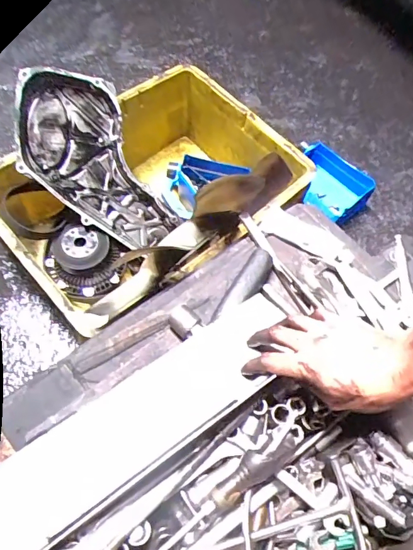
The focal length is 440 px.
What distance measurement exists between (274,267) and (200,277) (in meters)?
0.104

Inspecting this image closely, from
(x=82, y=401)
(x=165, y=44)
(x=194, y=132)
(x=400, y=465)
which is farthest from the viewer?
(x=165, y=44)

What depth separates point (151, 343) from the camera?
0.559 meters

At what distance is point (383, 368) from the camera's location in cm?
38.7

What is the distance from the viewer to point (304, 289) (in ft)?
1.862

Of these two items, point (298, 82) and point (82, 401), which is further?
point (298, 82)

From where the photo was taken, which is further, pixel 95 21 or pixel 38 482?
pixel 95 21

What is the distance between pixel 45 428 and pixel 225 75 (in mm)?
1096

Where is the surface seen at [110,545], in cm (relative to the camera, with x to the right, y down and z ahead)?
(-8.8, 24.8, 40.2)

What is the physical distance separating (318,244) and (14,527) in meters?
0.491

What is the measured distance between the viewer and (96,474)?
1.553ft

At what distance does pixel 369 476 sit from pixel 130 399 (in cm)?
26.7

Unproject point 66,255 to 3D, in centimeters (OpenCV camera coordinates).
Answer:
(-27.0, -3.8, 84.3)

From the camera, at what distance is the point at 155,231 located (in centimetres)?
92.9

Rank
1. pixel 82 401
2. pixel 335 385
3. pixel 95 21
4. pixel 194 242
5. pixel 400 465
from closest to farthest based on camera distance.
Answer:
pixel 335 385, pixel 400 465, pixel 82 401, pixel 194 242, pixel 95 21

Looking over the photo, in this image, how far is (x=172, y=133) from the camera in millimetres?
1053

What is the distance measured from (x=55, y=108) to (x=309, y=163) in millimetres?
495

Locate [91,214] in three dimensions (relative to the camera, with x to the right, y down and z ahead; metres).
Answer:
(-0.230, -0.120, 0.875)

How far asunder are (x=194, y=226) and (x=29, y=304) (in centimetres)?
45.5

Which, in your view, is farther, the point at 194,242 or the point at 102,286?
the point at 102,286

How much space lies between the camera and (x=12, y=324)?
35.21 inches

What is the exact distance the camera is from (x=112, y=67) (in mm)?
1200

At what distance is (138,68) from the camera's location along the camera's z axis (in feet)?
3.947
